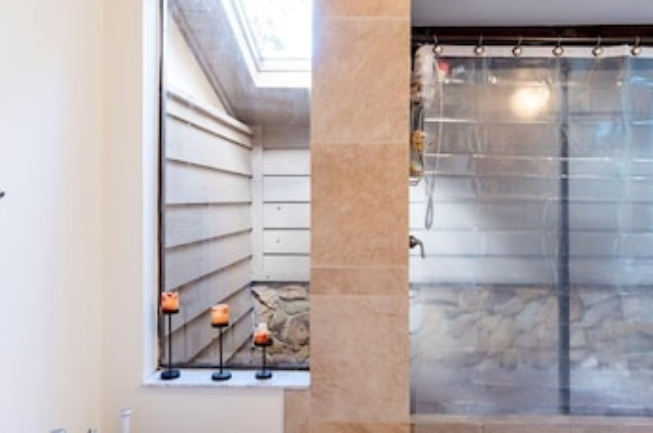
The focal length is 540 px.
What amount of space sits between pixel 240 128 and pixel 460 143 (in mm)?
903

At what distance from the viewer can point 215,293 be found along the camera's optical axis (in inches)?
83.5

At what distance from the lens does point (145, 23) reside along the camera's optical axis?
193cm

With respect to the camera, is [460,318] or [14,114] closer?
[14,114]

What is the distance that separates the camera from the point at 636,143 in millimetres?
2172

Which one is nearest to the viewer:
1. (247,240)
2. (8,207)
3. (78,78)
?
(8,207)

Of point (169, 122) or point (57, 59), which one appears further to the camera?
point (169, 122)

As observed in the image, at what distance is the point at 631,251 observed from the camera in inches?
88.5

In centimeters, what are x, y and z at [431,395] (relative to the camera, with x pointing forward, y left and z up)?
(231, -46, -76)

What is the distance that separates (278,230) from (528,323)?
3.92ft

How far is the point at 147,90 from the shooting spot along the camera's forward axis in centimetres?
196

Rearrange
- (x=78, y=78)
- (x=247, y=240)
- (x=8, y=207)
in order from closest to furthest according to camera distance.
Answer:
(x=8, y=207) < (x=78, y=78) < (x=247, y=240)

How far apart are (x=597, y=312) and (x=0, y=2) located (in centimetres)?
243

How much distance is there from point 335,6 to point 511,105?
0.84m

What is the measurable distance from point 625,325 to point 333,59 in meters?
1.70

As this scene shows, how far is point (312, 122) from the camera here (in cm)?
187

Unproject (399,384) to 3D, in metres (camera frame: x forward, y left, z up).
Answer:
(1.86, -0.26, -0.58)

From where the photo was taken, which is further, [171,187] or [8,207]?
[171,187]

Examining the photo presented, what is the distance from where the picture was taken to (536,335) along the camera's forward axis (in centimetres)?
235

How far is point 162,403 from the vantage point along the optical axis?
1951 millimetres

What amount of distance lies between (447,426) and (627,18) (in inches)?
83.3

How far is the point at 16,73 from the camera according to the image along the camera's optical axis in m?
1.49

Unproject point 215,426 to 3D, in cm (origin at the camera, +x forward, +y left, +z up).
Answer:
(193, 38, -73)
